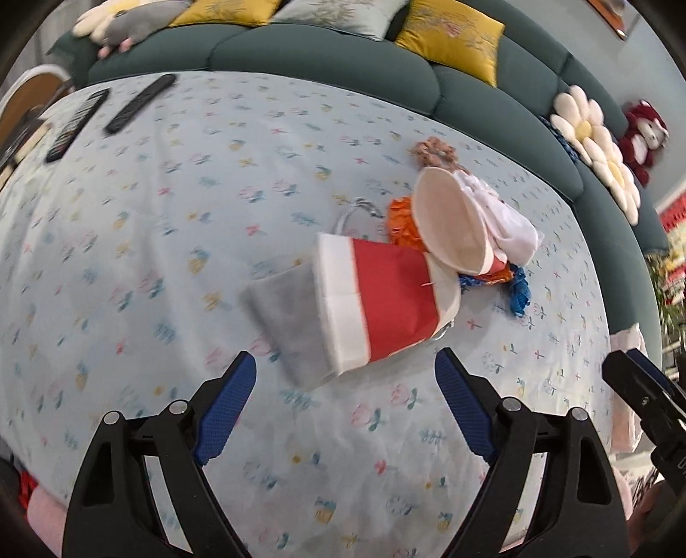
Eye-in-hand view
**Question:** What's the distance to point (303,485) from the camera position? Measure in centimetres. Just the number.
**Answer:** 12.6

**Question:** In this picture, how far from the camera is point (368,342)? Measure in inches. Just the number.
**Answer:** 5.8

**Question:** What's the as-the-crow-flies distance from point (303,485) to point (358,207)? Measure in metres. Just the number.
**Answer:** 0.219

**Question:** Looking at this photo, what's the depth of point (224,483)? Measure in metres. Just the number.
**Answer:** 0.114

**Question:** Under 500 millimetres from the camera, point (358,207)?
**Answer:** Yes

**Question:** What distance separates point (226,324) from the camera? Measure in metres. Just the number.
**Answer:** 0.159

